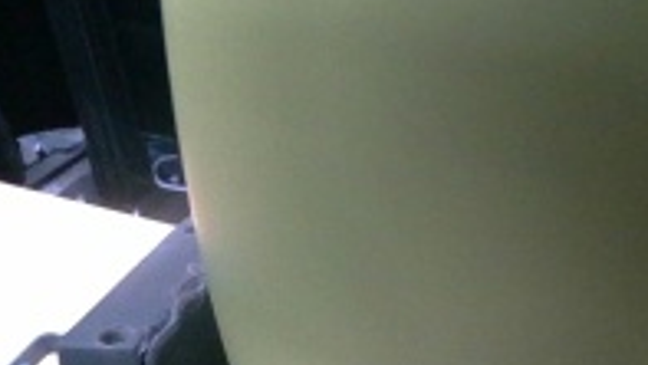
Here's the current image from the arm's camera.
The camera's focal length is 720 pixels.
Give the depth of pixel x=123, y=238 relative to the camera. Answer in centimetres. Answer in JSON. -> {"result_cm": 50.5}
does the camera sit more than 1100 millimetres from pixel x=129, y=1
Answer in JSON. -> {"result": true}
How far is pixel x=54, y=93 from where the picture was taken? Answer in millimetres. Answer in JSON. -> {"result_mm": 1562}
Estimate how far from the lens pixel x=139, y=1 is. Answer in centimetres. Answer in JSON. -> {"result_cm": 144.8}
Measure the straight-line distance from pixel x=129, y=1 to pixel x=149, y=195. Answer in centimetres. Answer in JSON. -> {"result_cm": 48.2}
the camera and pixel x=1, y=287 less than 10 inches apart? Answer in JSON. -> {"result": false}
